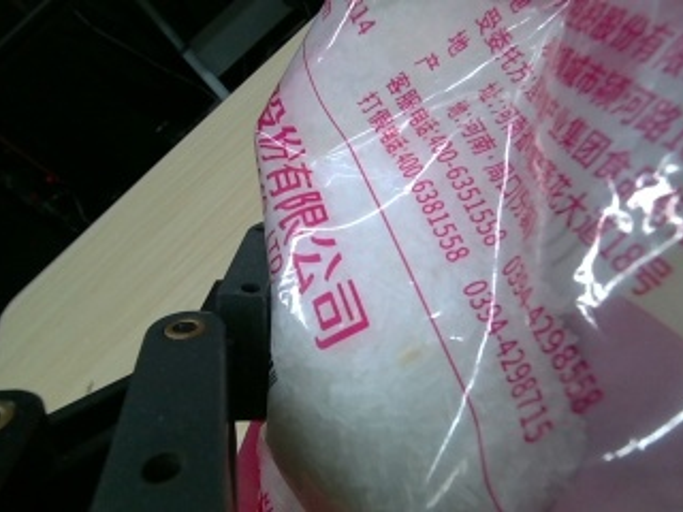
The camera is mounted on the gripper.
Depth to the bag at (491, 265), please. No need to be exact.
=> I'd estimate 7 centimeters.
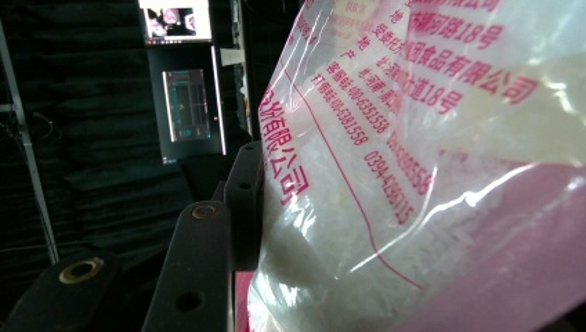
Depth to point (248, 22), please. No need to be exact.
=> I'd estimate 130 centimeters.
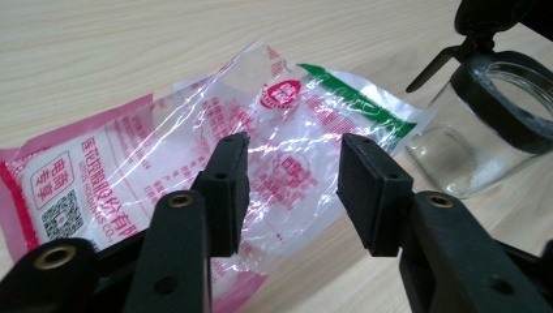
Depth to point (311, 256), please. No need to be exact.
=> I'd estimate 18 centimeters.
